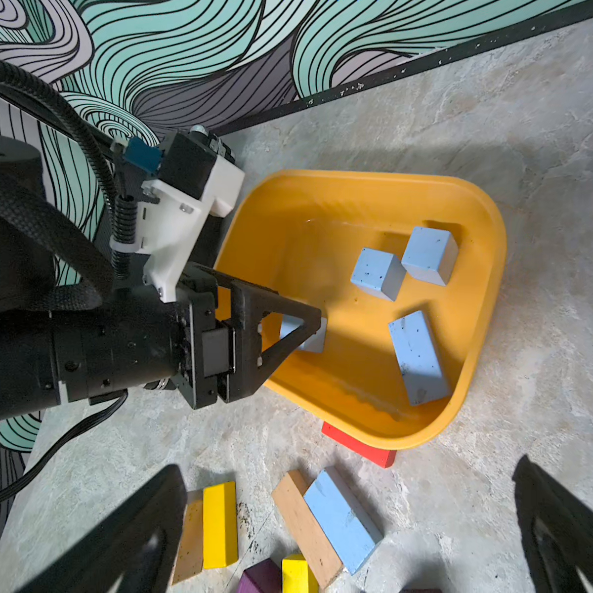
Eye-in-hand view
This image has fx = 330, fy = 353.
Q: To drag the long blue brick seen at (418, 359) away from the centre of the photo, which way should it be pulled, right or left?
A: Right.
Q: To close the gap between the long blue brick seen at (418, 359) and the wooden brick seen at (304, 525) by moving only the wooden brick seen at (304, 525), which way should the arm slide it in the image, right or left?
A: Right.
